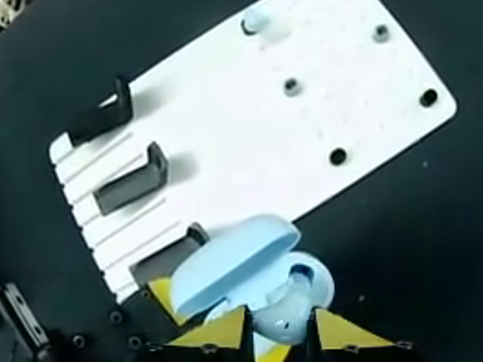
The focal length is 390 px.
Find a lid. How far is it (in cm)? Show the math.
Location: (259, 239)
Opposite edges: (213, 237), (244, 282)
Size in pixels = sqrt((244 - 213)**2 + (282 - 237)**2) = 55 px
Physical size ~ 1.7 cm
Distance from the camera = focal length * physical size / size in pixels = 390 * 1.7 / 55 = 12.1 cm
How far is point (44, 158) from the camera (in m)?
0.302
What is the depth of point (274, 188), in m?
0.271
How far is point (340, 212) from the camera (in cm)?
27.2
